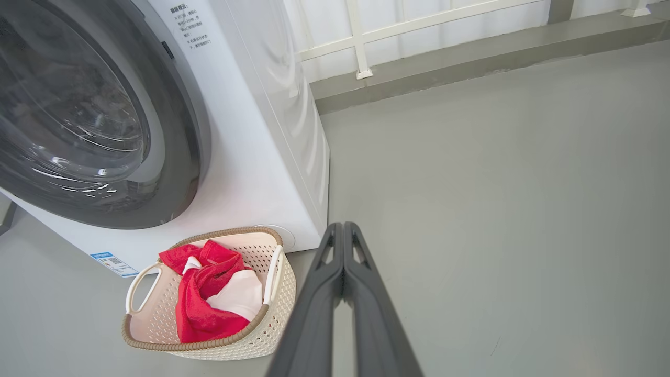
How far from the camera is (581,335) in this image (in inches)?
15.27

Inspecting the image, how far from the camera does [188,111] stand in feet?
1.13

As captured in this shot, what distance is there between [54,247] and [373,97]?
1514mm

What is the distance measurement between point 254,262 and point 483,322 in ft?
1.61

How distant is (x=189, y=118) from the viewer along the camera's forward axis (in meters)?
0.35

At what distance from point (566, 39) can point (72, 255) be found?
2.14 m

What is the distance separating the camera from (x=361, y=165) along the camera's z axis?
2.859 feet

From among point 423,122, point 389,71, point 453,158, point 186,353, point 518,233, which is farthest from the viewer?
point 389,71

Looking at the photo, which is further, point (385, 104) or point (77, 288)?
point (385, 104)

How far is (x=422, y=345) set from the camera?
44.2 cm

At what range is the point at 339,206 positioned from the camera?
75.0 cm

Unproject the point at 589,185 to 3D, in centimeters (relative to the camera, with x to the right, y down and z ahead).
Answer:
(59.0, -5.6, 57.9)

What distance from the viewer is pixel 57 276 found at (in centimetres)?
87.5

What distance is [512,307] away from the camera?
44.6 centimetres

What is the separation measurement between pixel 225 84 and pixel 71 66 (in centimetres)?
24.7

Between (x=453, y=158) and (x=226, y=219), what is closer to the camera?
(x=226, y=219)

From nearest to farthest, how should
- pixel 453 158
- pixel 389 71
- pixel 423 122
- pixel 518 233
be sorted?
pixel 518 233 < pixel 453 158 < pixel 423 122 < pixel 389 71

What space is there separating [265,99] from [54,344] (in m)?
0.88

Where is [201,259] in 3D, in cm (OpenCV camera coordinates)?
(-30.0, 11.1, 57.4)

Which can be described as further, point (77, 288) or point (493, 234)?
point (77, 288)

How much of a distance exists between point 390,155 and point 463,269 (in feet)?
1.55

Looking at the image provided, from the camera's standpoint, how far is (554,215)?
0.55 meters

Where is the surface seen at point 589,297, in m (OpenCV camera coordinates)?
(0.432, 0.150, 0.422)
